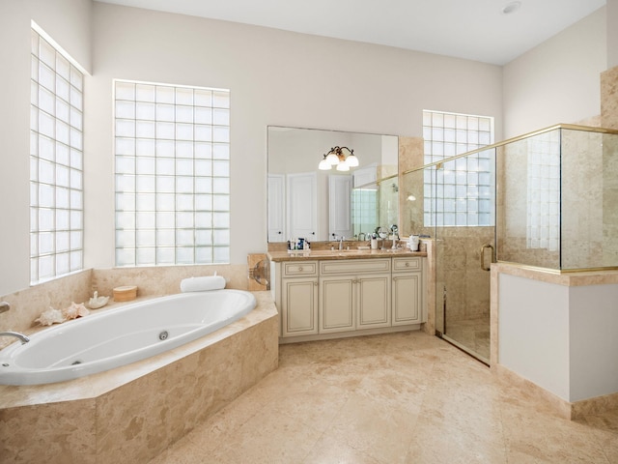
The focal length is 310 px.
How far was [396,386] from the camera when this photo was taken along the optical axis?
2107 millimetres

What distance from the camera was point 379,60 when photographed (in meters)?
3.38

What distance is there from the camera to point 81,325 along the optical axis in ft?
6.69

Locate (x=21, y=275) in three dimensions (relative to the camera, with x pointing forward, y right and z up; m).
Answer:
(1.95, -1.81, -0.28)

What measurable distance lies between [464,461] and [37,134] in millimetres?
3277

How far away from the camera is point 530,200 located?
2182mm

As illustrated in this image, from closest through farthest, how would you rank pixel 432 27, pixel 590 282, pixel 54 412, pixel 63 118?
pixel 54 412 < pixel 590 282 < pixel 63 118 < pixel 432 27

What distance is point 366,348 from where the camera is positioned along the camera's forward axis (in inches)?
107

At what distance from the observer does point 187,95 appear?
118 inches

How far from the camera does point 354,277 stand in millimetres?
2855

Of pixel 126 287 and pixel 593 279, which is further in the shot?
pixel 126 287

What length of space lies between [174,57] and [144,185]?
122 centimetres

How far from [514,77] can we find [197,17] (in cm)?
355

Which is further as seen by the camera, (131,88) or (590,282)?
(131,88)

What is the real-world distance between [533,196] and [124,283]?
338 cm

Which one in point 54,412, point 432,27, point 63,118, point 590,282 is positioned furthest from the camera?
point 432,27

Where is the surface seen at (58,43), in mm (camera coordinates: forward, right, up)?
(2295, -1863, 1397)

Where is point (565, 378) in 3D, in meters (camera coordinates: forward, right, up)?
(1.77, 1.47, -0.84)

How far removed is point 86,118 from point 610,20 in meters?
4.33

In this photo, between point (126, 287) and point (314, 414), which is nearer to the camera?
point (314, 414)

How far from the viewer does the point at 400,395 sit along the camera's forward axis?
6.53 feet

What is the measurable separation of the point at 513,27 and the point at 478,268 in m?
2.43

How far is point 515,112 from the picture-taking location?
3.64 meters
